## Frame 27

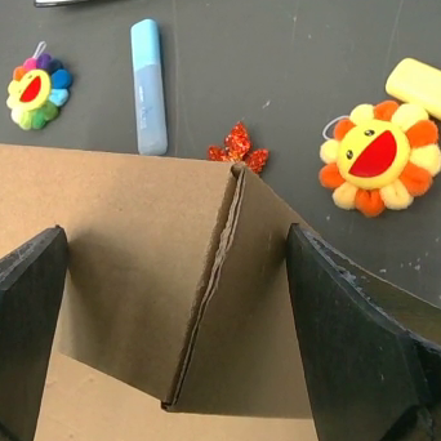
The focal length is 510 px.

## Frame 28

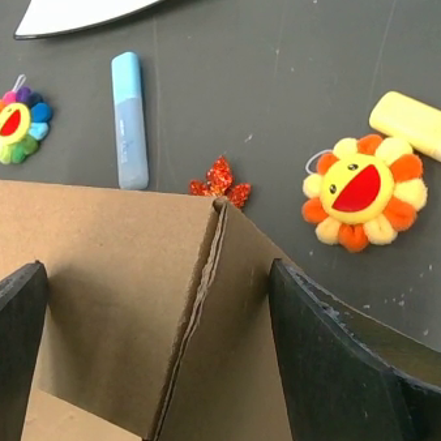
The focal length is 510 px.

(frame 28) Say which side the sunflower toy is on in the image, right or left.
right
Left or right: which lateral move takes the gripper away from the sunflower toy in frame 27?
left
